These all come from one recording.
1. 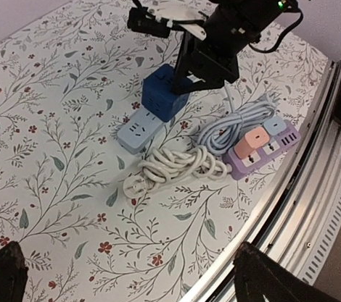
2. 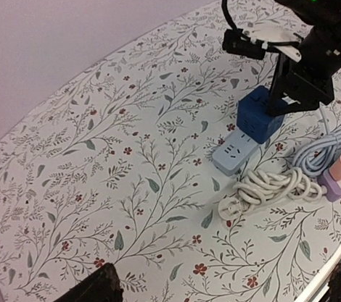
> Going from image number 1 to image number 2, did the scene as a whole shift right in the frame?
Yes.
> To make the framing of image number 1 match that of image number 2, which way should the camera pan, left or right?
Left.
